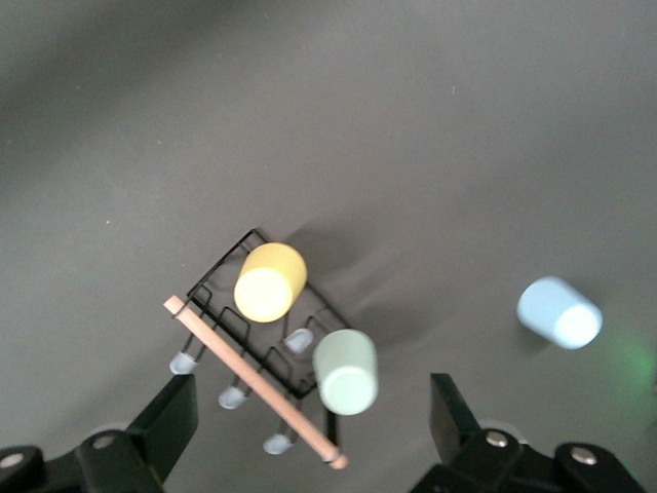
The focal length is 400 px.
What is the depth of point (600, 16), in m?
0.493
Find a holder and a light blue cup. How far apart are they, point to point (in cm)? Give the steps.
Holder: pixel (221, 270), depth ≈ 54.1 cm
Light blue cup: pixel (558, 313), depth ≈ 49.7 cm
Offset across the image ≈ 44.0 cm
Depth offset = 54.1 − 49.7 = 4.4 cm
Distance = √(offset across the image² + depth offset²) = √(44.0² + 4.4²) = 44.2 cm
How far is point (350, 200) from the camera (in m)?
0.529
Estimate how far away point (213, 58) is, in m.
0.481
